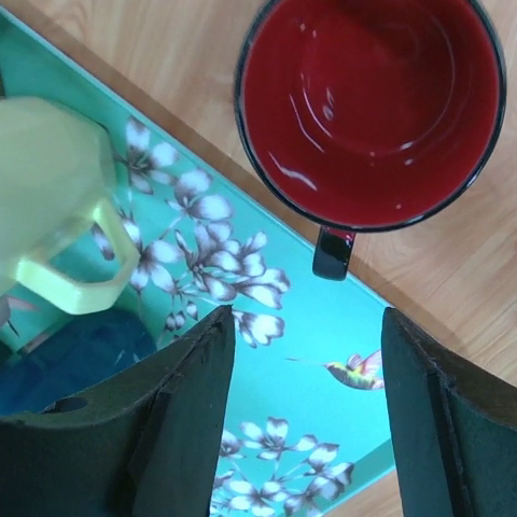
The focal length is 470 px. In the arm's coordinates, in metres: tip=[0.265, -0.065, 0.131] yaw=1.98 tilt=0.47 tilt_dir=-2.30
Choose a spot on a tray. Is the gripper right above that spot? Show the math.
Tray: at (305, 452)
Spot straight below the gripper: (354, 197)
Offset right in the picture ≈ -0.026 m
Offset up in the picture ≈ -0.209 m
Picture right, in the arm's axes = (cos(yaw), sin(yaw)) = (cos(1.98), sin(1.98)) = (-0.398, 0.917)
Picture up, in the arm's axes = (-sin(yaw), cos(yaw)) = (-0.917, -0.398)
Move = offset right × picture right + offset up × picture up = -0.026 × (-0.398, 0.917) + (-0.209) × (-0.917, -0.398) = (0.202, 0.059) m
Target = tip + move = (0.265, -0.065) + (0.202, 0.059) = (0.467, -0.006) m
Distance to move = √(0.202² + 0.059²) = 0.210 m
Lined up (within 0.02 m)? 0.210 ≥ 0.02, so no
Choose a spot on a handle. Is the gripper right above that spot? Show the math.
Handle: at (77, 296)
Spot straight below the gripper: (354, 197)
Offset right in the picture ≈ -0.095 m
Offset up in the picture ≈ -0.013 m
Picture right, in the arm's axes = (cos(yaw), sin(yaw)) = (cos(1.98), sin(1.98)) = (-0.398, 0.917)
Picture up, in the arm's axes = (-sin(yaw), cos(yaw)) = (-0.917, -0.398)
Move = offset right × picture right + offset up × picture up = -0.095 × (-0.398, 0.917) + (-0.013) × (-0.917, -0.398) = (0.050, -0.082) m
Target = tip + move = (0.265, -0.065) + (0.050, -0.082) = (0.315, -0.147) m
Distance to move = √(0.050² + (-0.082)²) = 0.096 m
Lined up (within 0.02 m)? 0.096 ≥ 0.02, so no
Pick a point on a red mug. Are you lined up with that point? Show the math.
Red mug: at (372, 80)
Spot straight below the gripper: (354, 197)
Offset right in the picture ≈ 0.006 m
Offset up in the picture ≈ 0.062 m
Picture right, in the arm's axes = (cos(yaw), sin(yaw)) = (cos(1.98), sin(1.98)) = (-0.398, 0.917)
Picture up, in the arm's axes = (-sin(yaw), cos(yaw)) = (-0.917, -0.398)
Move = offset right × picture right + offset up × picture up = 0.006 × (-0.398, 0.917) + 0.062 × (-0.917, -0.398) = (-0.059, -0.019) m
Target = tip + move = (0.265, -0.065) + (-0.059, -0.019) = (0.206, -0.084) m
Distance to move = √((-0.059)² + (-0.019)²) = 0.062 m
Lined up (within 0.02 m)? 0.062 ≥ 0.02, so no
